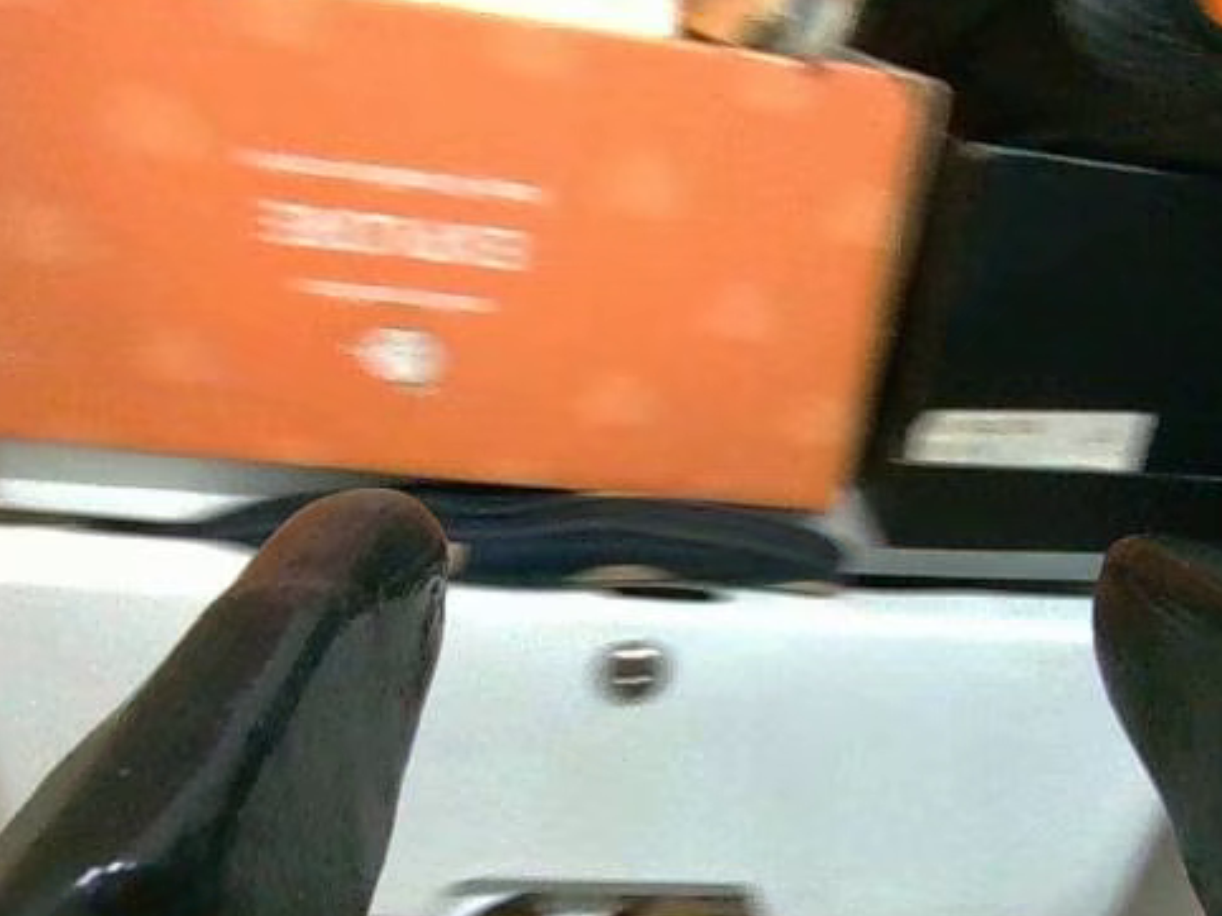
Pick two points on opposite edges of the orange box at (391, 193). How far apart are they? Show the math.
Actual span ≈ 13.4 cm
Edge pixels: (350, 466), (419, 10)
Apparent span = √((419 - 350)² + (466 - 10)²) = 461 px
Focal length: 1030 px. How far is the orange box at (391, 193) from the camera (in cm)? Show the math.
Distance from the camera = focal length × actual span / apparent span = 1030 × 13.4 / 461 = 29.9 cm
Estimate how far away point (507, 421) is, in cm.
31.8
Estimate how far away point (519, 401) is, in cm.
31.5
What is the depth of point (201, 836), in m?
0.06
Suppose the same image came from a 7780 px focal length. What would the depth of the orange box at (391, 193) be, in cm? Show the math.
Distance from the camera = focal length × actual span / apparent span = 7780 × 13.4 / 461 = 226.1 cm
